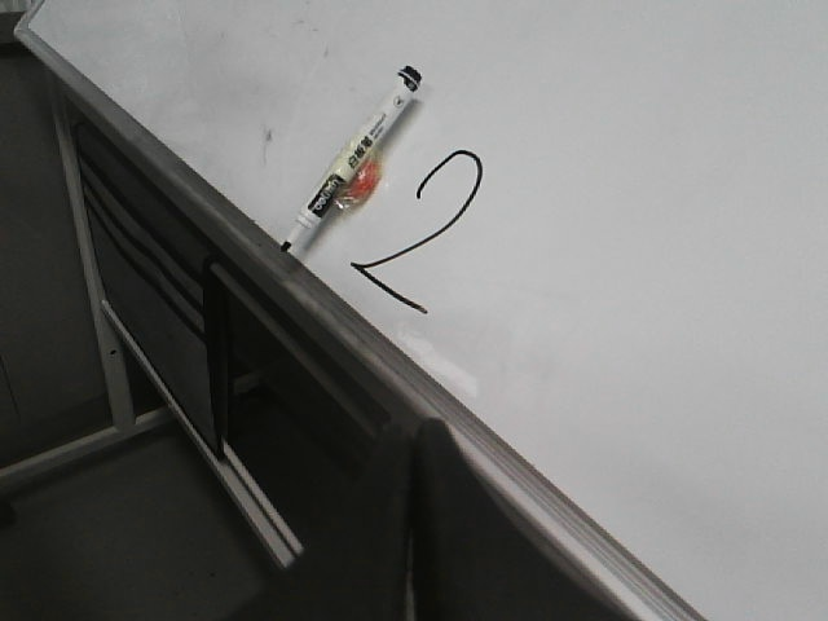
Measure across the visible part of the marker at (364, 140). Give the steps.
Real span ~ 13.6 cm
Edges: (284, 250), (416, 70)
Apparent span = sqrt((416 - 284)**2 + (250 - 70)**2) = 223 px
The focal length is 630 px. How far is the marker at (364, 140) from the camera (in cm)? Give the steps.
Distance = focal length * real span / apparent span = 630 * 13.6 / 223 = 38.4 cm
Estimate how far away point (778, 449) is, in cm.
24.5
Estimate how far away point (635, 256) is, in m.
0.298
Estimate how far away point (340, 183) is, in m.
0.390
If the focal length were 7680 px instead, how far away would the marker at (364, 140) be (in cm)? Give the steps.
Distance = focal length * real span / apparent span = 7680 * 13.6 / 223 = 468.4 cm
